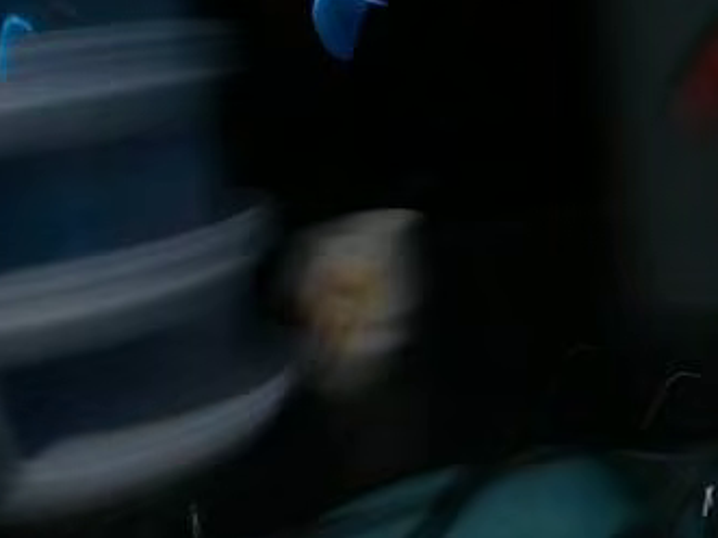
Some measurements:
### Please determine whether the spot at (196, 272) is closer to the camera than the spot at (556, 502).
no

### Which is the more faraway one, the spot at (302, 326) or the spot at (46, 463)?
the spot at (302, 326)

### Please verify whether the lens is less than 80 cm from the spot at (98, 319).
yes

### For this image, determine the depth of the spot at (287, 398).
53.0 cm

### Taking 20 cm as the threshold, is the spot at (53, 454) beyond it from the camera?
yes

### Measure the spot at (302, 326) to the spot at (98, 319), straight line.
18.3 cm

